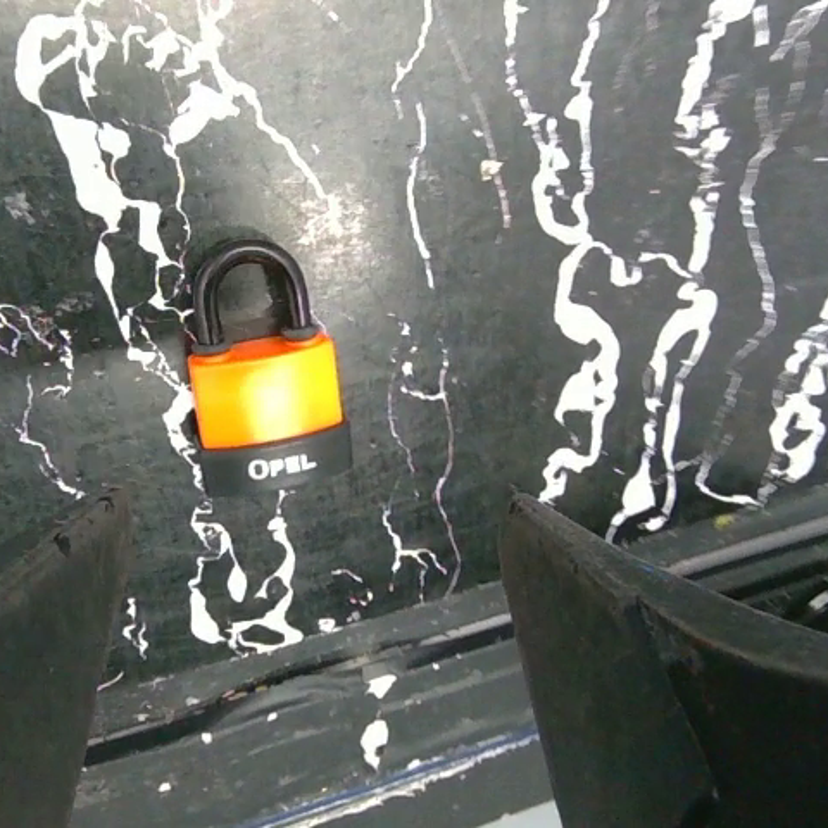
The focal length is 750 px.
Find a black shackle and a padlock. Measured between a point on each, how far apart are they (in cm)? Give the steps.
Black shackle: pixel (247, 250), depth ≈ 20.6 cm
Padlock: pixel (263, 380), depth ≈ 20.7 cm
Difference in the image plane ≈ 3.6 cm
Depth difference = 20.7 - 20.6 = 0.1 cm
Straight-line distance = √(difference in the image plane² + depth difference²) = √(3.6² + 0.1²) = 3.6 cm
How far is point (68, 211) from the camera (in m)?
0.194
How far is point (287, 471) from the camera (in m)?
0.218
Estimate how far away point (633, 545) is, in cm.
31.2
